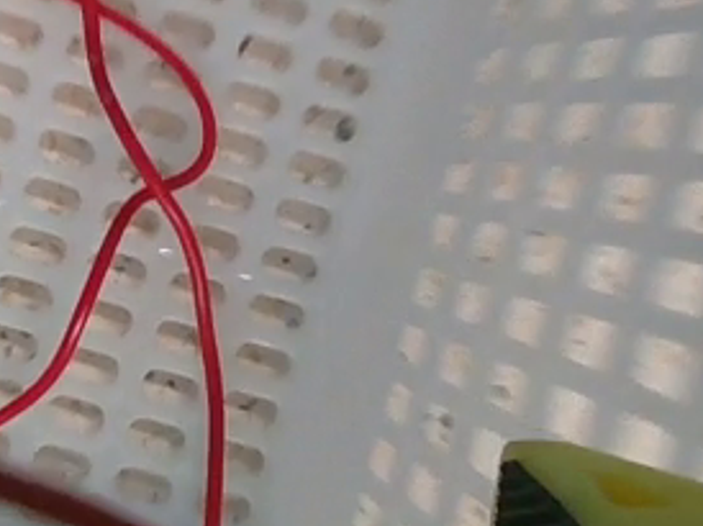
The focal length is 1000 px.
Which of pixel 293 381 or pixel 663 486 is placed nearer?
pixel 663 486

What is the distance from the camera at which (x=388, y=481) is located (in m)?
0.179

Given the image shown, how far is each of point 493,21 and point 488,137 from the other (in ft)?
0.078

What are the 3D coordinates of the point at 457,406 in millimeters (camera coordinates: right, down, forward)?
(16, 22, 167)

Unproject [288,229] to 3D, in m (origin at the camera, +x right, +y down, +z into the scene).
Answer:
(-0.013, -0.007, 0.200)

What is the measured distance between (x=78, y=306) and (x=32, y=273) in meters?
0.012

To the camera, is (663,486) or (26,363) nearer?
(663,486)

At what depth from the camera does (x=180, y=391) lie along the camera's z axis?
0.200m

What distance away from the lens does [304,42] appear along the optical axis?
0.648ft

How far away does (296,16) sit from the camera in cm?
19.7

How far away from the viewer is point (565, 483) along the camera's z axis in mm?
86

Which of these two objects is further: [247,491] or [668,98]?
[247,491]

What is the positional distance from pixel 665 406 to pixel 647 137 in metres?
0.037

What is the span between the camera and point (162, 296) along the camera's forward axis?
0.196 m

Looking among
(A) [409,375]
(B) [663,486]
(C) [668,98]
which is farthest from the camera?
(A) [409,375]

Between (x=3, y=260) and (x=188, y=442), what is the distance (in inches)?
2.00

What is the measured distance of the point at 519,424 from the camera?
0.153 m

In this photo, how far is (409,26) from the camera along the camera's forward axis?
201mm

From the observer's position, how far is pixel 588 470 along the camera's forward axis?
0.088 meters

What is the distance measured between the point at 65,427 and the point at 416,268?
0.244 feet

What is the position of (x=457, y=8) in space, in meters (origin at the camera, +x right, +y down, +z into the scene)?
(0.021, -0.051, 0.200)

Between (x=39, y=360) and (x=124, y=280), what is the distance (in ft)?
0.073

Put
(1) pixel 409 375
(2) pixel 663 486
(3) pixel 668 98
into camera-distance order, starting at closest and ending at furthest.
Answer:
(2) pixel 663 486, (3) pixel 668 98, (1) pixel 409 375
